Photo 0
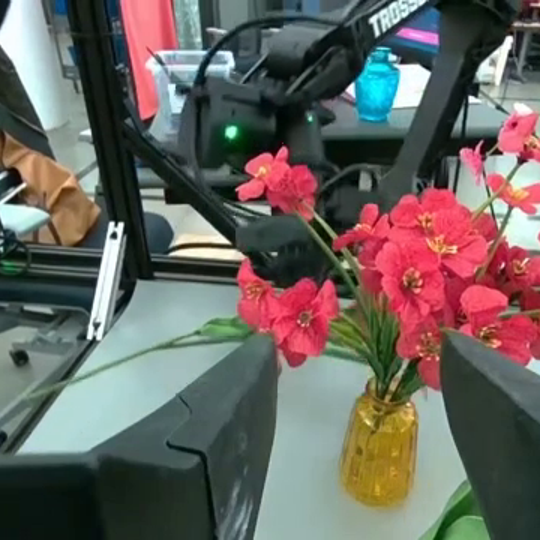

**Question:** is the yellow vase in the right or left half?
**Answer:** right

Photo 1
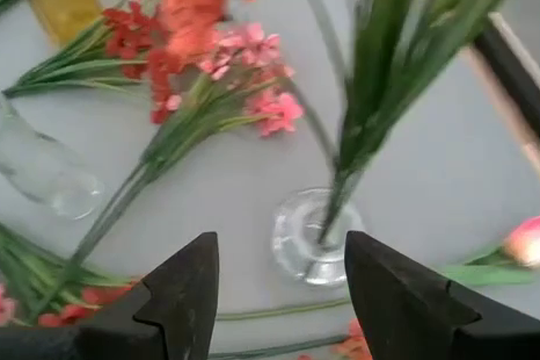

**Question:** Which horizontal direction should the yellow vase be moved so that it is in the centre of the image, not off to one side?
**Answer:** right

